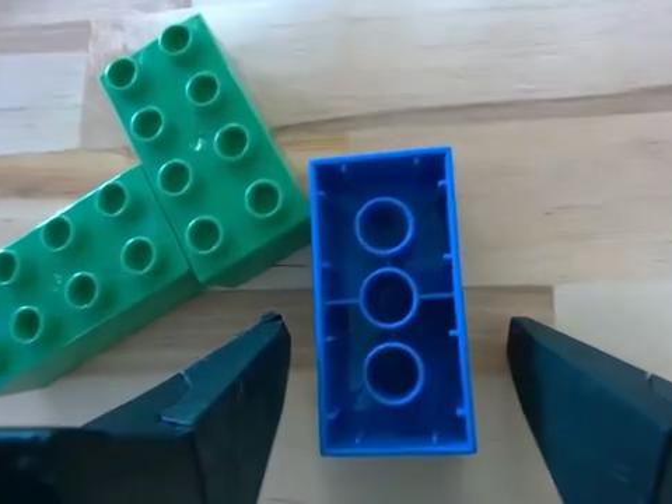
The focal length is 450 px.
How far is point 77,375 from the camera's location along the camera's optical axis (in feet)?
0.423

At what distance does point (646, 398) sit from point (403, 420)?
4.7 centimetres

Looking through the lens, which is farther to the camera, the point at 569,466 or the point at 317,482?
the point at 317,482

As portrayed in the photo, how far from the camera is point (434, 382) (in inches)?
3.77

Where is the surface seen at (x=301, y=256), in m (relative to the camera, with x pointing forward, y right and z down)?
(0.123, -0.009, 0.001)

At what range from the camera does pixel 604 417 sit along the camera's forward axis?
2.71 inches

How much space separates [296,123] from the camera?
0.128m

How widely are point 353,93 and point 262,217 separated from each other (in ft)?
0.160

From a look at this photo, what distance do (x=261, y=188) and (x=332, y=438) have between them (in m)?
0.057

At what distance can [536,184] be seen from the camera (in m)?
0.115

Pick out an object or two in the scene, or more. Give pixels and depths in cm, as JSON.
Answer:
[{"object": "blue block", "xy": [391, 300], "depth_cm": 10.0}]

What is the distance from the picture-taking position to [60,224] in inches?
4.45

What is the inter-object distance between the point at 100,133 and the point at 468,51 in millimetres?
110

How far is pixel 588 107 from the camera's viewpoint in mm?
115

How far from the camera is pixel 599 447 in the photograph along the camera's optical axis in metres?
0.070

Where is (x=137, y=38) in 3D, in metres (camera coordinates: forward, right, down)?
(0.142, -0.060, -0.065)

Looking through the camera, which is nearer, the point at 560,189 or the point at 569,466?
the point at 569,466

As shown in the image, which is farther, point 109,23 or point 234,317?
point 109,23
